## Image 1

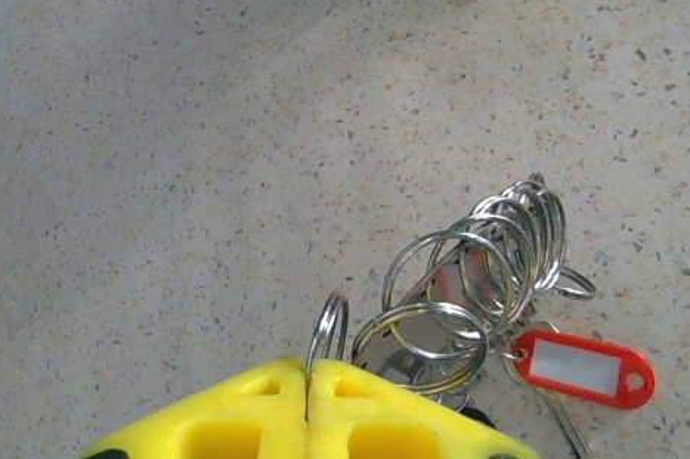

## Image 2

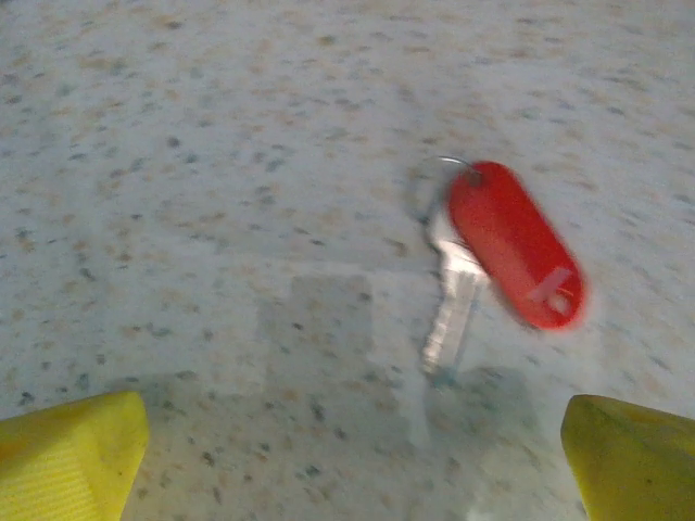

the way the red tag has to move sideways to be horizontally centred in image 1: left.
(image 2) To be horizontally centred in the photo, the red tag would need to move left.
